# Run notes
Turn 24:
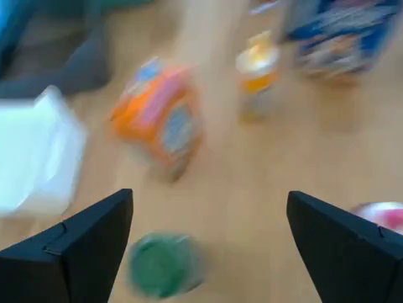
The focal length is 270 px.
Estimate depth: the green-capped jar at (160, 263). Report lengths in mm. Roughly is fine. Somewhere near 187 mm.
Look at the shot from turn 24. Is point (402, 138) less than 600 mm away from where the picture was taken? Yep.
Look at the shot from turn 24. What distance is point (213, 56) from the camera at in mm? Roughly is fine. The camera is 386 mm from point (213, 56).
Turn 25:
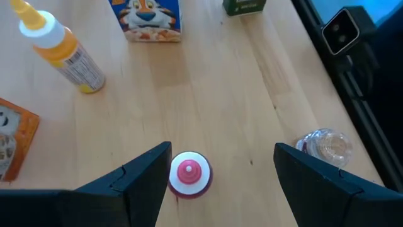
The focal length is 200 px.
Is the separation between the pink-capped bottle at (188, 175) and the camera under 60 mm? Nope.
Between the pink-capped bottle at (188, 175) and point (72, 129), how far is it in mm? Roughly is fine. That's roughly 176 mm.
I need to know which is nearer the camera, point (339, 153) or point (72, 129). Point (339, 153) is closer.
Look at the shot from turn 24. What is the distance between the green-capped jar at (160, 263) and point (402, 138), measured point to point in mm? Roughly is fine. That's roughly 293 mm.
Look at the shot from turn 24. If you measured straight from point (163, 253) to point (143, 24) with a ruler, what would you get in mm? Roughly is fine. Close to 370 mm.
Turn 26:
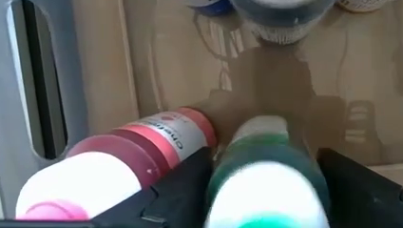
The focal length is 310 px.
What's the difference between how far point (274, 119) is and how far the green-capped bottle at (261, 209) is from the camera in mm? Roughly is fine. Depth difference is 84 mm.
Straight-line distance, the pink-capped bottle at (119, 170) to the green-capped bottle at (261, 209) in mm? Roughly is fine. ~47 mm
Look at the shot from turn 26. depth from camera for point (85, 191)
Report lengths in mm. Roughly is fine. Depth: 82 mm.
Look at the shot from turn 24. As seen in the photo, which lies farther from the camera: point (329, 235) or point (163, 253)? Probably point (163, 253).
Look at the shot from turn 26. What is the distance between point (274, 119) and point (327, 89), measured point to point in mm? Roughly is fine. About 34 mm.
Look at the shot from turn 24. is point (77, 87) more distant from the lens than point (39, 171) Yep.
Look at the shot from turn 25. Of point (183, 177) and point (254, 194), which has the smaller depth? It's point (183, 177).
